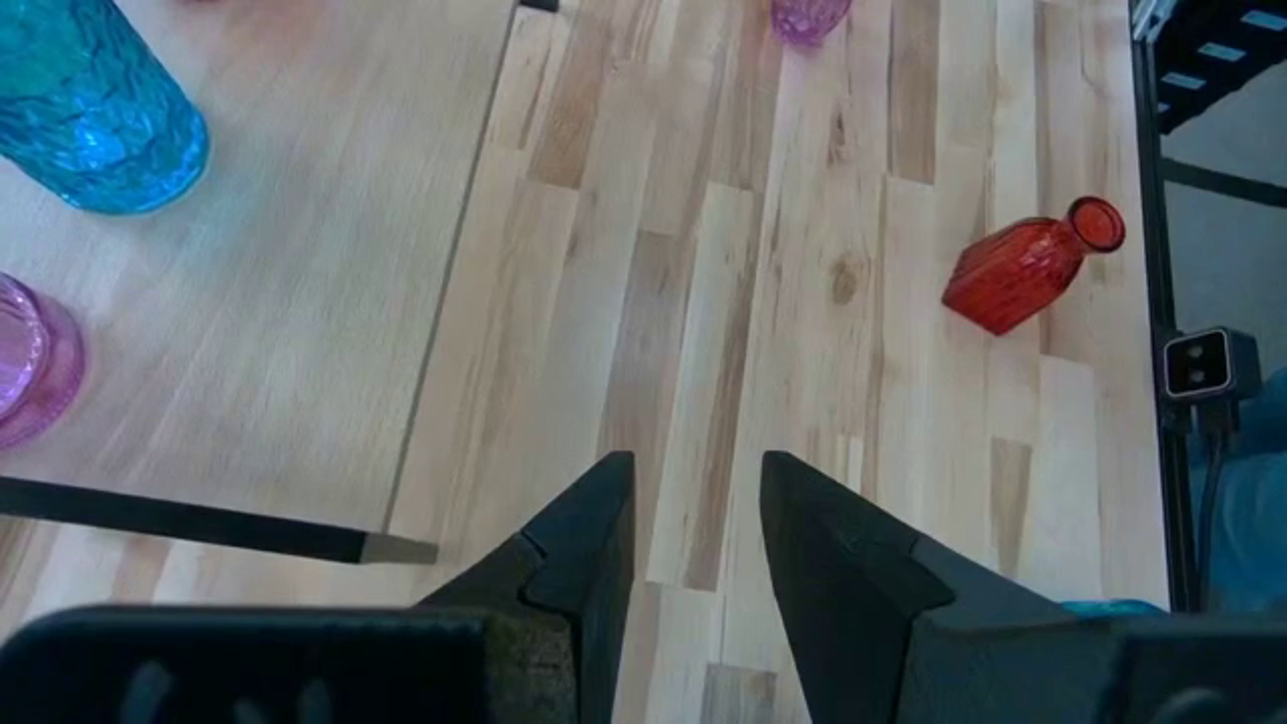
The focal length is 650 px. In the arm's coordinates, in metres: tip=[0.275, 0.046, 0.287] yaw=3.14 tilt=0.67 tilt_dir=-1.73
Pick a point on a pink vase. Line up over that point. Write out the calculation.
Pink vase: at (43, 348)
Spot straight below the gripper: (605, 553)
Offset right in the picture ≈ -0.207 m
Offset up in the picture ≈ 0.061 m
Picture right, in the arm's axes = (cos(yaw), sin(yaw)) = (cos(3.14), sin(3.14)) = (-1.000, 0.002)
Picture up, in the arm's axes = (-sin(yaw), cos(yaw)) = (-0.002, -1.000)
Move = offset right × picture right + offset up × picture up = -0.207 × (-1.000, 0.002) + 0.061 × (-0.002, -1.000) = (0.207, -0.061) m
New position = tip + move = (0.275, 0.046) + (0.207, -0.061) = (0.482, -0.015) m
Distance to move = √(0.207² + (-0.061)²) = 0.216 m
Lined up before moving (within 0.02 m)? 0.216 ≥ 0.02, so no
